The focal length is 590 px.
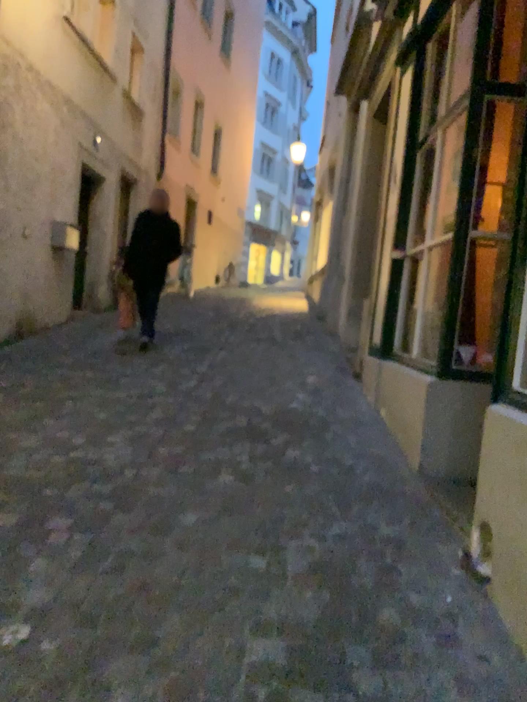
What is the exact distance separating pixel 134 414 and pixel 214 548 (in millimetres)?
1846

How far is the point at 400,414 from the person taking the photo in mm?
3752

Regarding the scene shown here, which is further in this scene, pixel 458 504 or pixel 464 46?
pixel 464 46

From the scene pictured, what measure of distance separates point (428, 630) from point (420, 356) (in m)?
2.13

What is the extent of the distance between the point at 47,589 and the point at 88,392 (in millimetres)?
2525

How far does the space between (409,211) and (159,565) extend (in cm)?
314

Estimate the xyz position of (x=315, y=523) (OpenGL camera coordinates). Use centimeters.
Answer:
(24, -80, -262)

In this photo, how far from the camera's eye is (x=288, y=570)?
222cm

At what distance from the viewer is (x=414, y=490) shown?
9.99 ft

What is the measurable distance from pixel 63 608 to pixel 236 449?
166 centimetres

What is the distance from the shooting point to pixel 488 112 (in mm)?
4305

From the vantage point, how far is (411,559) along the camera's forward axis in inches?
92.1

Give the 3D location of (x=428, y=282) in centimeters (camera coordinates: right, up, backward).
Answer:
(121, 45, -432)

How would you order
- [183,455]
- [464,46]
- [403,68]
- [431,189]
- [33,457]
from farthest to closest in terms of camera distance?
[403,68], [431,189], [464,46], [183,455], [33,457]

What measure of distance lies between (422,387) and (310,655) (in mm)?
1976

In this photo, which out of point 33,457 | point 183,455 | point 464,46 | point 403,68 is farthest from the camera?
point 403,68

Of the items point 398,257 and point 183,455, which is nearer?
point 183,455

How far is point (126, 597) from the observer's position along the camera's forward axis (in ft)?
6.58

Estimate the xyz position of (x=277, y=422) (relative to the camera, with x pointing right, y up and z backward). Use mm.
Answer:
(101, -540, -4035)

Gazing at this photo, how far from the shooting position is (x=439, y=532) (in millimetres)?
2576

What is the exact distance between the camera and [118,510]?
2.65 m

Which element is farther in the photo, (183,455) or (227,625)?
(183,455)

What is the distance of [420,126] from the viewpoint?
165 inches
